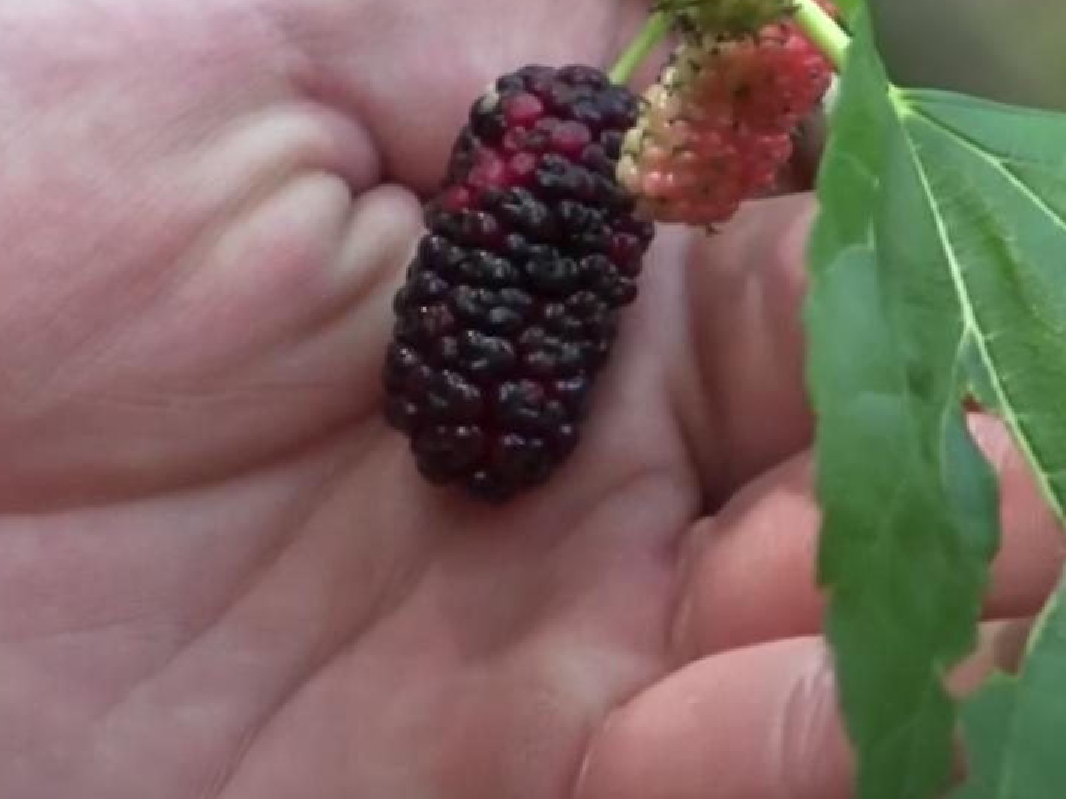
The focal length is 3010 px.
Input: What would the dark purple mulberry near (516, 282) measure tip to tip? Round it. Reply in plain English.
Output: 3 centimeters, roughly.
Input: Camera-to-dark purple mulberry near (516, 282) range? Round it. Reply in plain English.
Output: Somewhere near 21 centimeters.
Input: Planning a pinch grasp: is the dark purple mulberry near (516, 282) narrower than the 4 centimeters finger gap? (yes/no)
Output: yes
